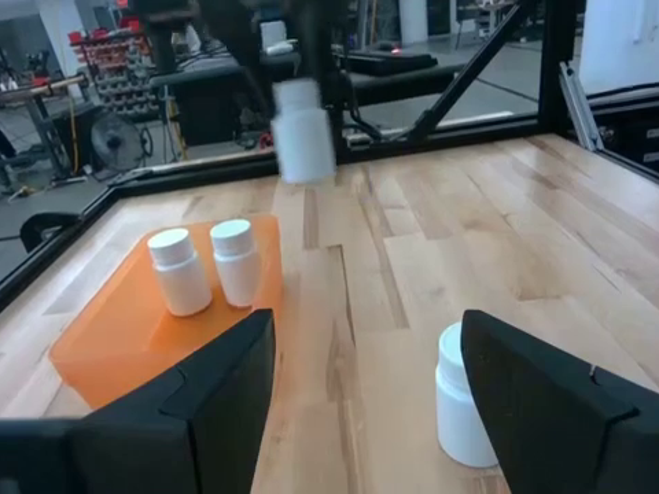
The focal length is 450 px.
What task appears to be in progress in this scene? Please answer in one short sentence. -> White bottles appear to be being placed into an orange bin.
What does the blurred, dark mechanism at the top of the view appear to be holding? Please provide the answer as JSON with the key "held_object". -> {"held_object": "white bottle"}
How far does the spot at pixel (446, 283) sit from the basket seen at (121, 330)? Measure in cm. -> about 25.8 centimeters
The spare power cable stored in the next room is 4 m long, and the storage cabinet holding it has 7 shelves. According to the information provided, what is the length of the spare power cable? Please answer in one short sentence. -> The spare power cable is 4 m long.
How much distance separates the camera from the basket seen at (121, 330)? Measure in cm. -> about 33.6 centimeters
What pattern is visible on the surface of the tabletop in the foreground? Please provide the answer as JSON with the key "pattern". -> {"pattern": "wood grain in light and darker brown planks"}
Between the spot at pixel (125, 313) and the spot at pixel (58, 155), what's the distance? Measure in cm. -> about 323.5 centimeters
How much distance separates the camera from the spot at pixel (58, 155)? Measure in cm. -> about 301.6 centimeters
